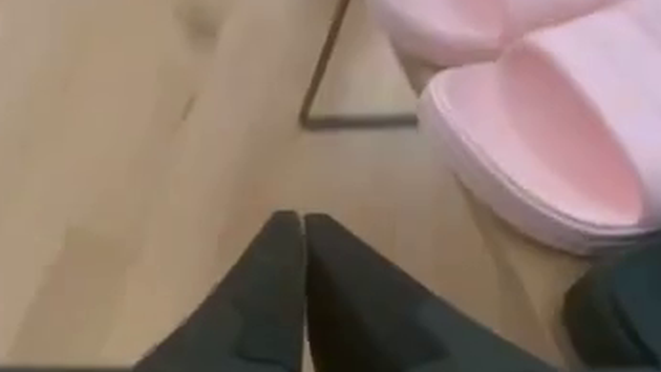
**Question:** Of the surface at (169, 218) and the surface at (226, 33), which one is farther from the camera?
**Answer:** the surface at (226, 33)

**Question:** If you measured straight from the surface at (226, 33) to the surface at (44, 273) with a ruler, what would you get? [centimetres] Round it.
**Answer:** 25 cm

**Question:** The surface at (44, 273): less than 57 cm from camera?
**Answer:** yep

**Question:** please estimate depth for the surface at (243, 14)
[centimetres] Round it.
**Answer:** 51 cm

**Question:** Which is the more faraway one, the surface at (94, 81) or the surface at (157, 254)?
**Answer:** the surface at (94, 81)

**Question:** In this image, is the surface at (404, 254) over 17 cm away from the camera?
**Answer:** yep

